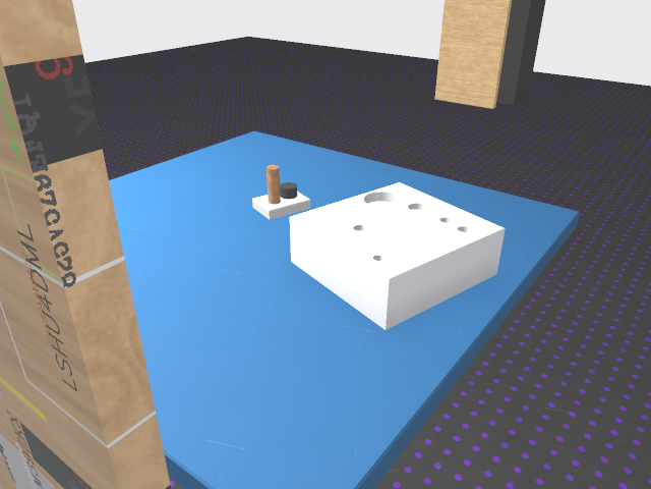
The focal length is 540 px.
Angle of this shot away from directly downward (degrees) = 61
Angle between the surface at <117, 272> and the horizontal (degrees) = 90
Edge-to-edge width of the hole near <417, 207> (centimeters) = 2.5
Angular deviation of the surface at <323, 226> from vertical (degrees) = 90
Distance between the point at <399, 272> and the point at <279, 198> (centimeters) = 32.6
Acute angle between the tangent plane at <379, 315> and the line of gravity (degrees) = 0
